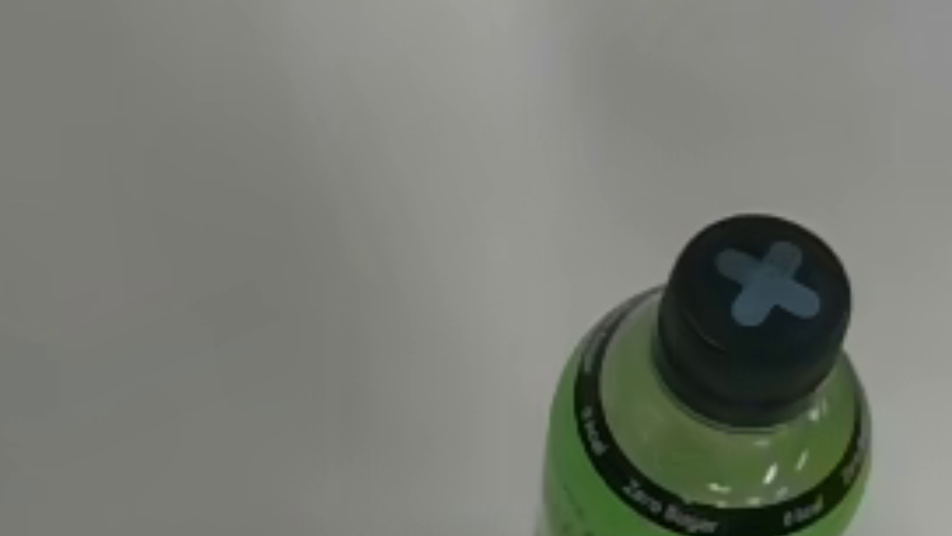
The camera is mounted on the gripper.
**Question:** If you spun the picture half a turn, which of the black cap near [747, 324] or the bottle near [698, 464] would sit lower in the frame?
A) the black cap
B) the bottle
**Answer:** A

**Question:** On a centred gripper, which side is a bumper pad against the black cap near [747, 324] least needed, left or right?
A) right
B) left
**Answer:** B

